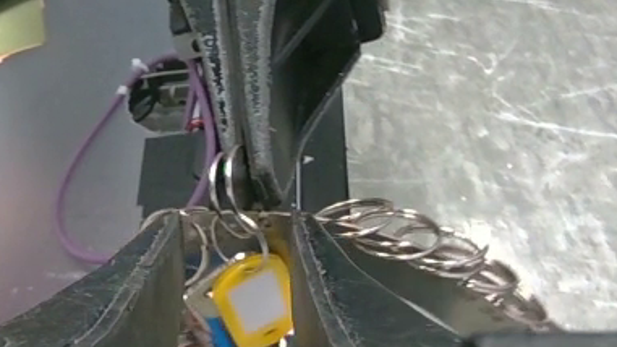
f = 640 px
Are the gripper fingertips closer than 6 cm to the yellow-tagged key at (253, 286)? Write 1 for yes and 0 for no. 1
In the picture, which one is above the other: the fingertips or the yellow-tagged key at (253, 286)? the fingertips
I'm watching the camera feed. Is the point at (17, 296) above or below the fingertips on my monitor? below
